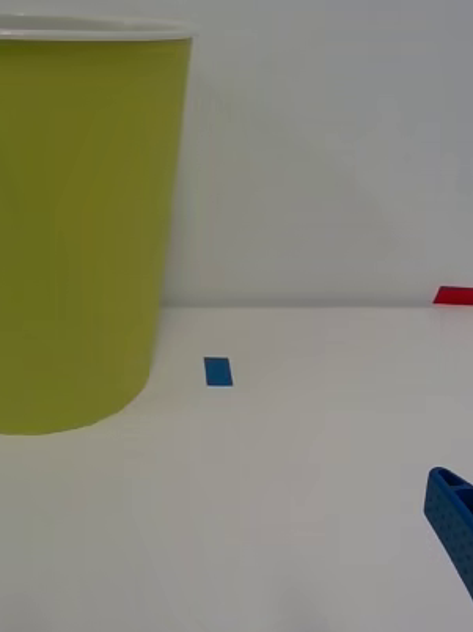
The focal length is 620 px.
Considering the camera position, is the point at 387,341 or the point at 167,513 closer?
the point at 167,513

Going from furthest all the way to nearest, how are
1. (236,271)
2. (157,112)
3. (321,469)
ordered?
(236,271) > (321,469) > (157,112)

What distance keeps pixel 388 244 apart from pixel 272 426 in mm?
229

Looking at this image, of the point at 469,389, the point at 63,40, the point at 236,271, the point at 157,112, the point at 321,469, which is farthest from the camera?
the point at 236,271

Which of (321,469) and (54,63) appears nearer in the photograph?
(54,63)

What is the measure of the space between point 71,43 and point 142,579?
246 mm

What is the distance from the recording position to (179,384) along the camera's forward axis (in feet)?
1.437

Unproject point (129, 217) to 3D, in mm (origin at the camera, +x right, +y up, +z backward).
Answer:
(-58, 53, -329)

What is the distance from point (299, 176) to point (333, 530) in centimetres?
28.8

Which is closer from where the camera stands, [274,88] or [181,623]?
[181,623]

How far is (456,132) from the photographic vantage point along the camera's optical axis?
0.510 m

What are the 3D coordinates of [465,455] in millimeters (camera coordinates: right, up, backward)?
(145, -88, -398)

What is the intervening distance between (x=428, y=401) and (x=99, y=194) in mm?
276

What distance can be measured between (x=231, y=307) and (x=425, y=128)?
0.219 m

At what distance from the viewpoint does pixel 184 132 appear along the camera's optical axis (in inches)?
18.66

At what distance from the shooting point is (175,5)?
1.404ft

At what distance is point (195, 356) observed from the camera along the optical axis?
475 millimetres

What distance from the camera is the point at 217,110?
1.541 ft

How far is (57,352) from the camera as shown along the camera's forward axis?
1.137ft

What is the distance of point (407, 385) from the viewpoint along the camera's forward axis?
0.463 metres

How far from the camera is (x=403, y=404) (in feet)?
1.449

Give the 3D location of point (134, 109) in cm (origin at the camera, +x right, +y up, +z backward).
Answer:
(-4.9, 10.0, -29.5)

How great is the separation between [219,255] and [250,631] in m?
0.323
